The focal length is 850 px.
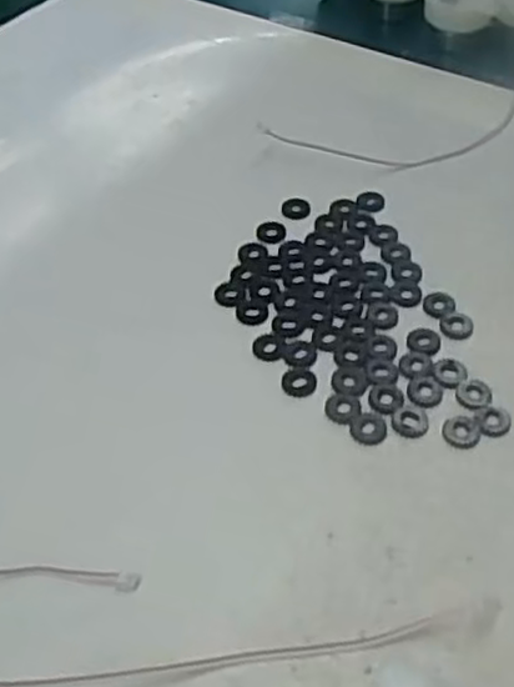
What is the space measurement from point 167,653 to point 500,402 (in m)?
0.12

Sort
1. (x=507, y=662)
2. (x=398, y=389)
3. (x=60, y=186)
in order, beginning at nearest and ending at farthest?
(x=507, y=662) < (x=398, y=389) < (x=60, y=186)

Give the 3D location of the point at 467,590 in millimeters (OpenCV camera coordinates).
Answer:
(53, 61, 216)

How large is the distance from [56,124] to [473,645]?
28.1 cm

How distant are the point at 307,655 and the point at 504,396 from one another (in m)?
0.10

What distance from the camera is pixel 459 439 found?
0.25 metres

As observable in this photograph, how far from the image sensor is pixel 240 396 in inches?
10.22

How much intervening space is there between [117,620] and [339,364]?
97 mm

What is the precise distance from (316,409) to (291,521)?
3.7 centimetres

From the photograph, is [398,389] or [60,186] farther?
[60,186]

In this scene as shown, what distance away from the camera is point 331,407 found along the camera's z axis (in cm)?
25.5

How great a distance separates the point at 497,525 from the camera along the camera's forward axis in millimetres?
227

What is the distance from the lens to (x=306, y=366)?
0.27 metres

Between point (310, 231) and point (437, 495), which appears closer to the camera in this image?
point (437, 495)

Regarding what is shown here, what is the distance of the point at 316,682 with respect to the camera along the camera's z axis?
0.674 feet

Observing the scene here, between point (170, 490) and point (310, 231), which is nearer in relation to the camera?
point (170, 490)

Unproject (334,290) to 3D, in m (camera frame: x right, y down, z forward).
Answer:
(0.026, -0.018, 0.286)

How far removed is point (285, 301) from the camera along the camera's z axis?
0.28m

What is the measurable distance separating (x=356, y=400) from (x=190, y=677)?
0.09 m

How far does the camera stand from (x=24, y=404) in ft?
0.93

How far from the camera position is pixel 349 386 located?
10.19 inches

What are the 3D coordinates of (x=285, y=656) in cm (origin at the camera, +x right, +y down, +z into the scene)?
(0.7, 7.3, 20.9)

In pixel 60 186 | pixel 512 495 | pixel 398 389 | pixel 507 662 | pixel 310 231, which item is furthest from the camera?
pixel 60 186
